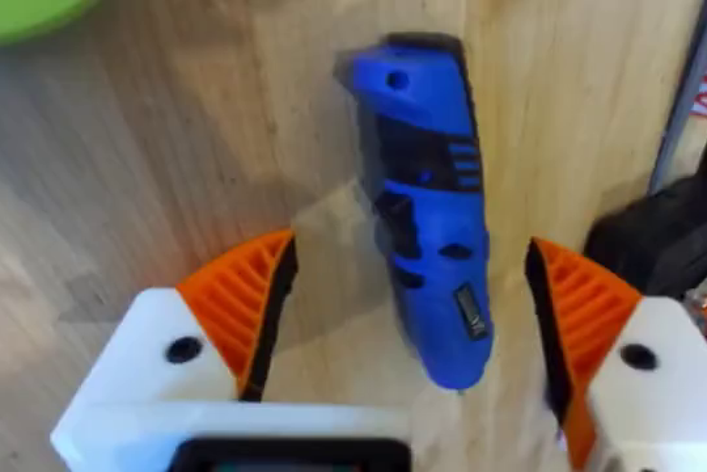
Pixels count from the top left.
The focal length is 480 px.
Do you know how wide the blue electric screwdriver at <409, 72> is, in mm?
43 millimetres
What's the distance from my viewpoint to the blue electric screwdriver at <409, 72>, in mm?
156 millimetres
